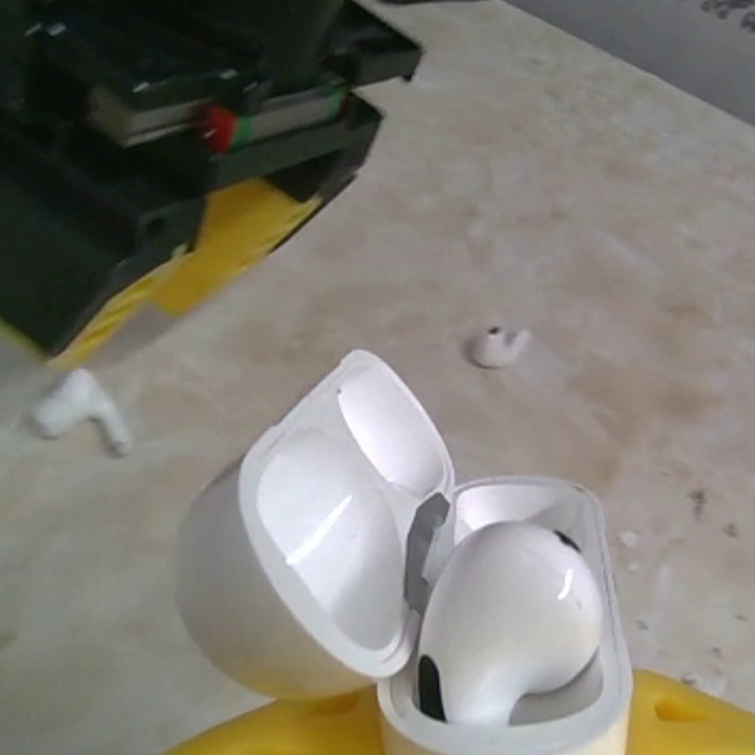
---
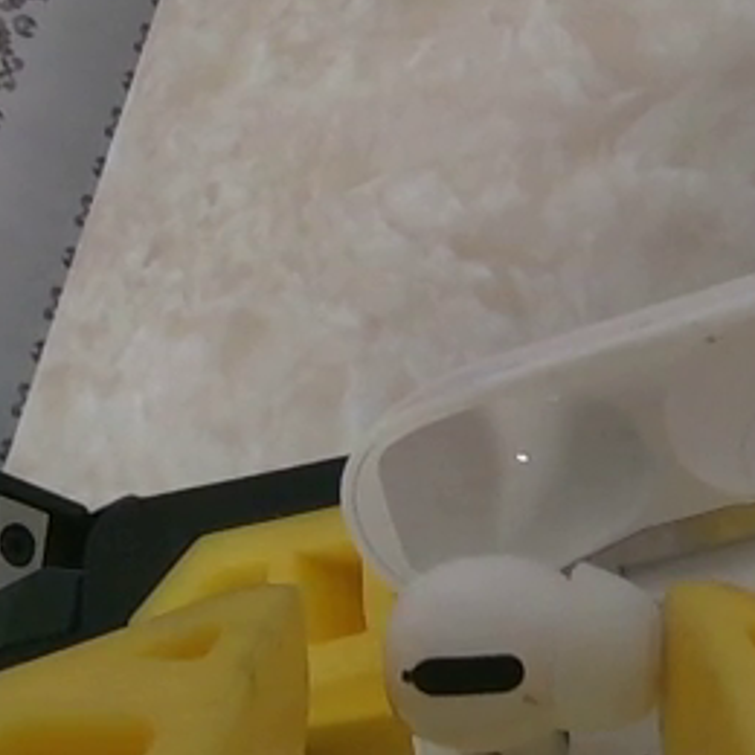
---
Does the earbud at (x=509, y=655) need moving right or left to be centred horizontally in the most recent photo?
Left
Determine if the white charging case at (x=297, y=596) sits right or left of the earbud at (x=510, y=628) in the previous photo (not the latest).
Left
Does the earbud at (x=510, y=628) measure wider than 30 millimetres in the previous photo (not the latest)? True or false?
False
